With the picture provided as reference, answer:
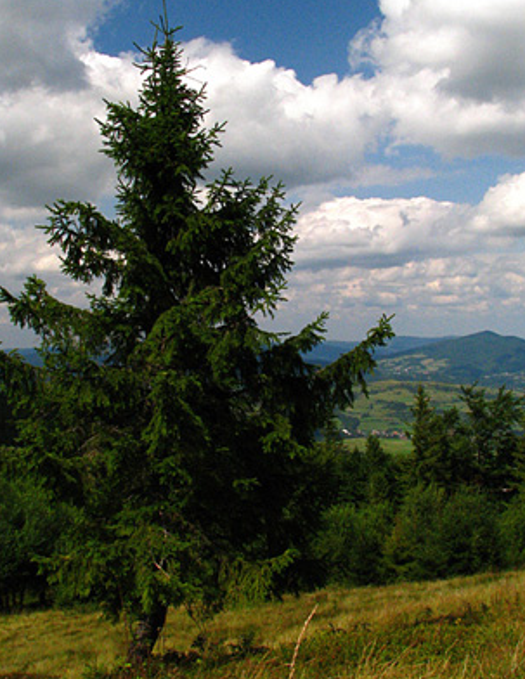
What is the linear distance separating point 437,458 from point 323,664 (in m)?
46.3

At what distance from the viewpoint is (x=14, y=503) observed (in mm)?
38443

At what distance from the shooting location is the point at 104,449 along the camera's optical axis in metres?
7.63

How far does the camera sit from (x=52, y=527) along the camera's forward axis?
36.4 m

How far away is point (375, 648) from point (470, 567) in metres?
38.2

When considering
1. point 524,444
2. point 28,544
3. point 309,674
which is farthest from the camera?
point 524,444

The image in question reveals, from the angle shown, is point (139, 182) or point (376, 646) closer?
point (376, 646)

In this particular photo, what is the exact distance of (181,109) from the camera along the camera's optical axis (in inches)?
335

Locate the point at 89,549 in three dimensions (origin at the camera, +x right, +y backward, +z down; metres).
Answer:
(-2.35, -7.21, 2.84)

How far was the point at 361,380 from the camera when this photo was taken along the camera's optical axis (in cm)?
811

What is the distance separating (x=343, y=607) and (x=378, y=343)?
43.7 ft

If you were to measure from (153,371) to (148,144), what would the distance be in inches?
148

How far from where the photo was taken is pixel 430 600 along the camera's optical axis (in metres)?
13.5

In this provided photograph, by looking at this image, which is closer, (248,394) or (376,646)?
(376,646)

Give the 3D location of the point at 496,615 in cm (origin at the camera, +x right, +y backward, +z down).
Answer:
(365, -803, 428)

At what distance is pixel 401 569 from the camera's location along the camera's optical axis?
40.9 meters

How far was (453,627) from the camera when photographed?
726cm

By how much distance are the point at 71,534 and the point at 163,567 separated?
4.94 ft

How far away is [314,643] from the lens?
711 centimetres

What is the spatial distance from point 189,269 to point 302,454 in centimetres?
350

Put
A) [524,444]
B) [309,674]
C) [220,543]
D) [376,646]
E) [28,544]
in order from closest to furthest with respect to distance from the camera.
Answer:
1. [309,674]
2. [376,646]
3. [220,543]
4. [28,544]
5. [524,444]

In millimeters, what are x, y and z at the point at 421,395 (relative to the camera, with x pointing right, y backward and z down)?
(15868, -49929, 5475)

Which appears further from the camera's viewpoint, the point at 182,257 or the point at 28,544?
the point at 28,544
